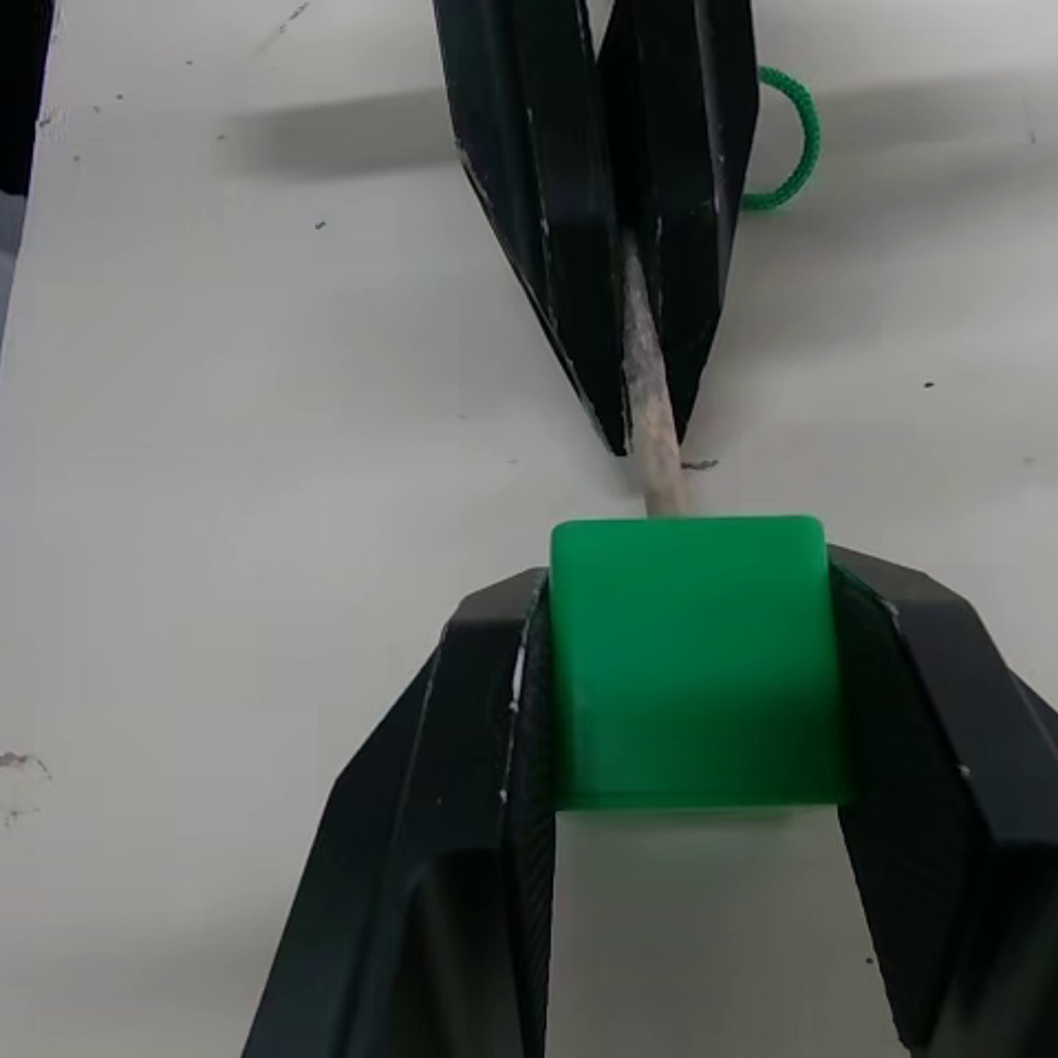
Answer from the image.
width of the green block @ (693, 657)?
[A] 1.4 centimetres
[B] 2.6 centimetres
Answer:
B
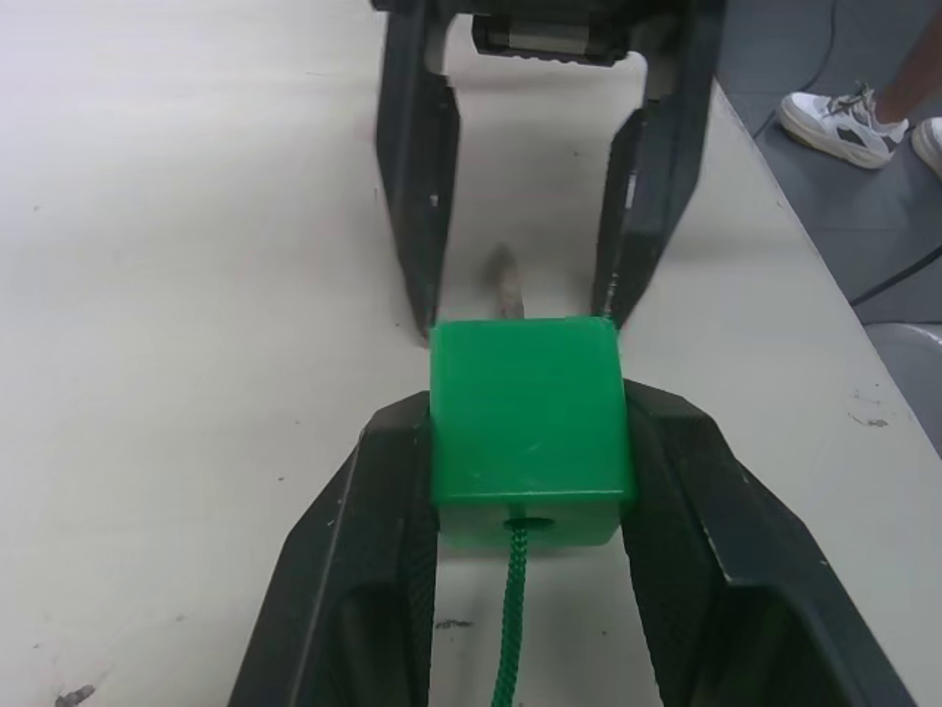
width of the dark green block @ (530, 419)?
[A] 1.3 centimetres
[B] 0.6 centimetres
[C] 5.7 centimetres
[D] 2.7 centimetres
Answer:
D
